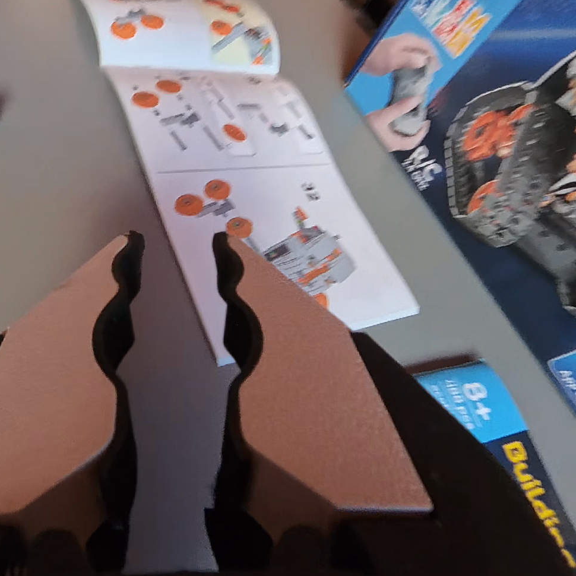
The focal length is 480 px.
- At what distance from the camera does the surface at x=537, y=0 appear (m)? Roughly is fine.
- around 0.26 m
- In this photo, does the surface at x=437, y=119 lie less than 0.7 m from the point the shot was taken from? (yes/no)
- yes
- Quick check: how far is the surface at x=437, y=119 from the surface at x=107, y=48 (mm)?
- around 200 mm
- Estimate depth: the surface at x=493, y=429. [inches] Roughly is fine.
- around 10 in
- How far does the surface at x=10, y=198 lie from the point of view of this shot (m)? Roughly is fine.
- around 0.19 m
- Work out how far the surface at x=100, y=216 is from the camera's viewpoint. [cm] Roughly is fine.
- around 21 cm
